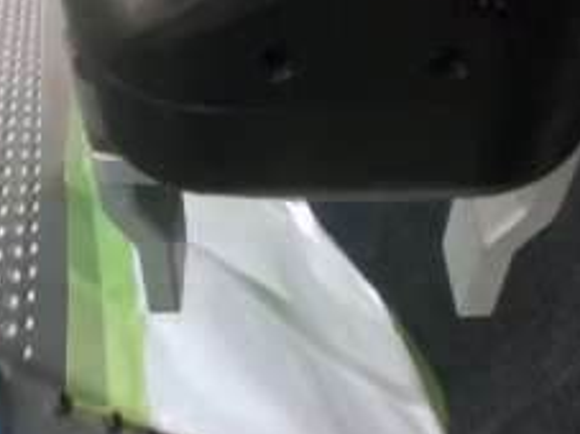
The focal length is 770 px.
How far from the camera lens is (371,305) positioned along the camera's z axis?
0.825 meters

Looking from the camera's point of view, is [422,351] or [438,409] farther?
[422,351]

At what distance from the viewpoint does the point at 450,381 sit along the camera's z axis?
0.766m

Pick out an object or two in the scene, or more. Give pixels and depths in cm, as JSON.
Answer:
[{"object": "white sheet", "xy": [264, 363], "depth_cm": 54.3}]

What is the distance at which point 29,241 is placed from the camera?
1.410 feet

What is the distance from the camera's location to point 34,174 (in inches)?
18.97

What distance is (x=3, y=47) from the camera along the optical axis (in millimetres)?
576

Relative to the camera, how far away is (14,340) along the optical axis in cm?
36.5

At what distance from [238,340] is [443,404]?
1.009 ft

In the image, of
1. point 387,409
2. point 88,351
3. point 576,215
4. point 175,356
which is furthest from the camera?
point 576,215

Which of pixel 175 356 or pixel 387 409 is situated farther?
pixel 387 409

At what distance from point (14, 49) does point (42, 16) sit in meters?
0.099

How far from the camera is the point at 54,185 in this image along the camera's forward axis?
49.3 centimetres

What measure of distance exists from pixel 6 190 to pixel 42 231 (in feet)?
0.106

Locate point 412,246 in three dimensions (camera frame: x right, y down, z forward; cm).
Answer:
(13.4, 3.2, 85.4)

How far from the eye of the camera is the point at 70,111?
23.03 inches

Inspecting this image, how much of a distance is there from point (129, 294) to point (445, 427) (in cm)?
38.4

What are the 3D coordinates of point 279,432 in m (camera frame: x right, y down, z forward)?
(-0.006, 0.137, 0.489)
